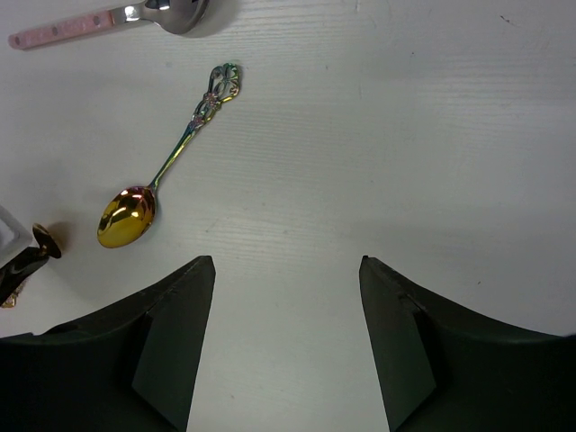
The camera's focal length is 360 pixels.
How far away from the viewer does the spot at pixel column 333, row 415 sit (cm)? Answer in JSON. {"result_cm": 35}
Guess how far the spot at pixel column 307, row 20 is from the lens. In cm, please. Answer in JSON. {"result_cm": 24}
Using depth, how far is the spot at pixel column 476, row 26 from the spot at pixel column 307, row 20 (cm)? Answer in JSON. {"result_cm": 11}
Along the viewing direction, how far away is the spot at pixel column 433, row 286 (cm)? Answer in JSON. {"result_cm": 28}
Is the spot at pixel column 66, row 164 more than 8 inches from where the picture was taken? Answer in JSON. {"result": true}
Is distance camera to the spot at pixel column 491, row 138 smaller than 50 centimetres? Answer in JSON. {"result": true}
